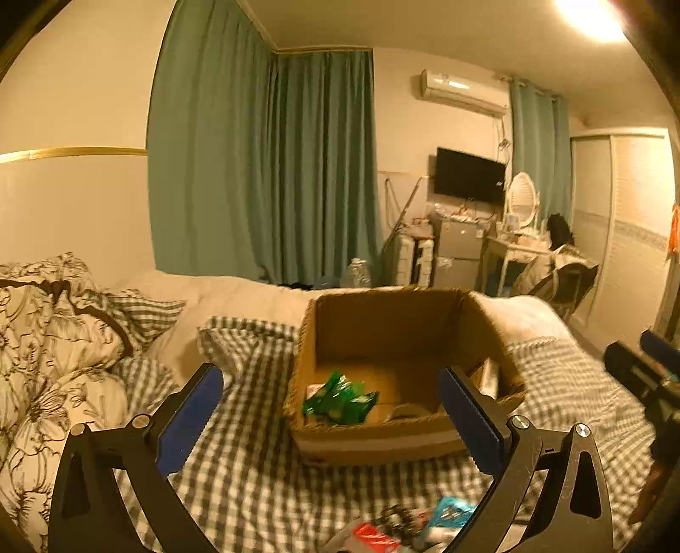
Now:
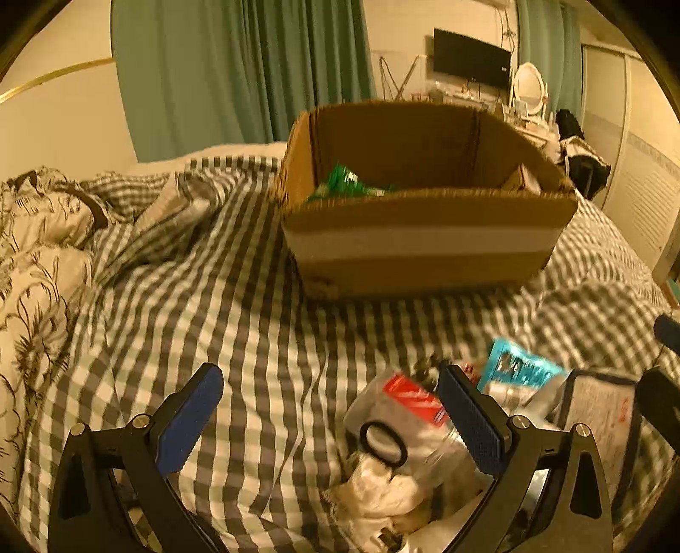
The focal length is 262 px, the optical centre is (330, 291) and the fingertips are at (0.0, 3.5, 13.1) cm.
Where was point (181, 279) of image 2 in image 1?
[210, 440]
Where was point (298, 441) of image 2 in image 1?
out of view
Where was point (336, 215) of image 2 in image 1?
[329, 434]
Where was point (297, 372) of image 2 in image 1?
[294, 516]
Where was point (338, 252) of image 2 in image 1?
[329, 449]
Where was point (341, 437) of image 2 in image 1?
out of view
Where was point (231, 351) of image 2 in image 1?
[250, 501]
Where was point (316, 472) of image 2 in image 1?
out of view
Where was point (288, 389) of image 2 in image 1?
[287, 528]
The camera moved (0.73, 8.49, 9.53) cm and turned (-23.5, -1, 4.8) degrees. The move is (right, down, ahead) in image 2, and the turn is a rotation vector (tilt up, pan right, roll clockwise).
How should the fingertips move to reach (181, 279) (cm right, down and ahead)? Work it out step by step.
Match in image 1: (210, 440)
Lens distortion: too large to triangulate
Depth by eye ≈ 21.3 cm
Right of the camera ≈ -13.6 cm
Down from the camera ≈ -1.1 cm
From the fingertips = (right, down, depth) - fingertips = (-13.6, -1.1, 21.3) - (0.0, 3.5, 13.1) = (-13.6, -4.6, 8.2) cm
Between the fingers? no
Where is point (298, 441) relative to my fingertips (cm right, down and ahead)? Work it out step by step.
Match in image 1: out of view, so can't triangulate
Depth by eye ≈ 15.1 cm
Right of the camera ≈ -2.1 cm
Down from the camera ≈ 9.9 cm
From the fingertips = (right, down, depth) - fingertips = (-2.1, 9.9, 15.1) - (0.0, 3.5, 13.1) = (-2.1, 6.4, 2.0) cm
Between the fingers? no
